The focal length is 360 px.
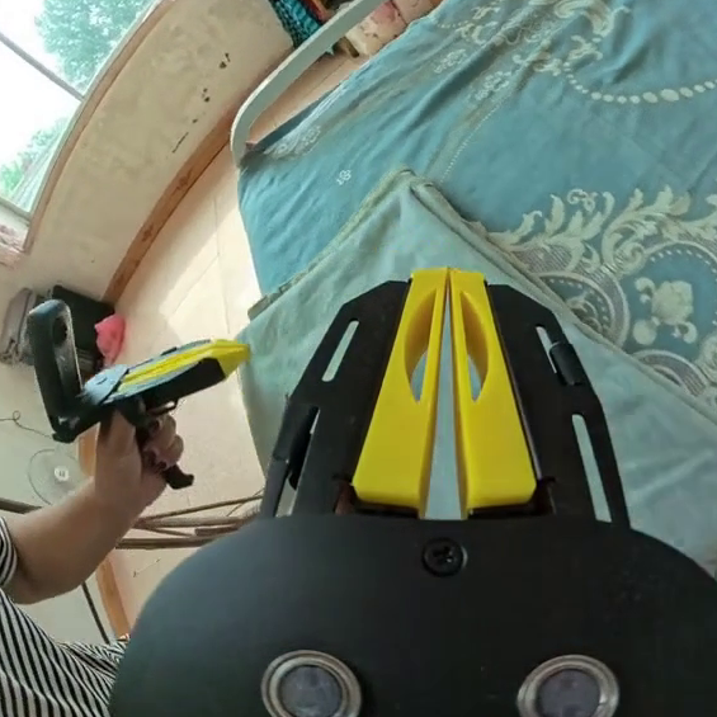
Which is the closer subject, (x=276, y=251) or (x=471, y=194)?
(x=471, y=194)

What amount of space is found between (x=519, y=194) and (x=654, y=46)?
10.72 inches

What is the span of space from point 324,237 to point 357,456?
1.371 ft

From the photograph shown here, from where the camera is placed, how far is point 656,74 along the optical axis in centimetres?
20.3

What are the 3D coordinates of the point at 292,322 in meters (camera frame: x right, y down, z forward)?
(-0.071, -0.036, 0.380)

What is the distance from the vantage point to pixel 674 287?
200 millimetres

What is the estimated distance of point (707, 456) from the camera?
150 millimetres

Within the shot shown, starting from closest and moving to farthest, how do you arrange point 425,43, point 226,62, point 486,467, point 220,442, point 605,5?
point 486,467 < point 605,5 < point 425,43 < point 220,442 < point 226,62

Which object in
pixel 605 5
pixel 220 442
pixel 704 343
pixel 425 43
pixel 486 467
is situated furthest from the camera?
pixel 220 442

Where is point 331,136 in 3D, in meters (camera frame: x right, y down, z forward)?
(-0.058, -0.347, 0.503)

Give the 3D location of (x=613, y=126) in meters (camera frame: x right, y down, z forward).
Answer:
(0.245, -0.224, 0.237)

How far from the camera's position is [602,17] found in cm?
24.2

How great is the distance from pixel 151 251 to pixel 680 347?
351.4 centimetres

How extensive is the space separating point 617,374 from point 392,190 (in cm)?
27.7

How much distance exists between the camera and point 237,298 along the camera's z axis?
1724mm

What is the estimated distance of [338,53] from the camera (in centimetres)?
172.7

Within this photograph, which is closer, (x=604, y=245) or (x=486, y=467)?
(x=486, y=467)

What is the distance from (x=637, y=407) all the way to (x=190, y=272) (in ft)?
7.913

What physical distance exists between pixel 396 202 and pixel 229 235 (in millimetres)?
1919

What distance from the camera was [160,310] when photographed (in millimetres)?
2364

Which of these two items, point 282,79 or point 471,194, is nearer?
point 471,194

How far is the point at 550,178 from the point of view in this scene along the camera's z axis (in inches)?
10.94

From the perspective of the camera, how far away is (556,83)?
0.280 metres
